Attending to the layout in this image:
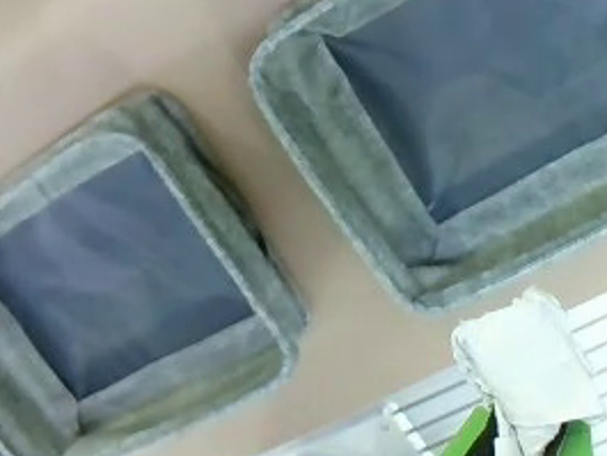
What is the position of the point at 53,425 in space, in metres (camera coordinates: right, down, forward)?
(-0.233, 0.176, 0.730)

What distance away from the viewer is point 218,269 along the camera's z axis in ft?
2.14

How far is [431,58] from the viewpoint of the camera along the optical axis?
1.838 feet

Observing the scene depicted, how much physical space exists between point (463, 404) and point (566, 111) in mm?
391

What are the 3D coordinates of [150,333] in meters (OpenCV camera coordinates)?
(-0.130, 0.087, 0.690)

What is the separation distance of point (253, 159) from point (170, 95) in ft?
0.26

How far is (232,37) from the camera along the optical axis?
1.912 feet

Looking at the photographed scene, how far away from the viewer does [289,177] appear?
620 millimetres

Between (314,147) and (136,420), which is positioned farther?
(136,420)

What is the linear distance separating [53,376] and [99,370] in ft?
0.16

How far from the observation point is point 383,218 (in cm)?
60.3

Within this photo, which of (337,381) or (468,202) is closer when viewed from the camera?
(468,202)

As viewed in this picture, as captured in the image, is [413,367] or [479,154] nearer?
[479,154]

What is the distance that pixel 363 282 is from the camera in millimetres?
649

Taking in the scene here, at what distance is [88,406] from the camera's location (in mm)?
732

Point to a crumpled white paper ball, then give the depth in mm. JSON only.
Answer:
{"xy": [523, 360], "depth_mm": 152}

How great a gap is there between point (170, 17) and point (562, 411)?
0.49m

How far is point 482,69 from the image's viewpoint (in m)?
0.56
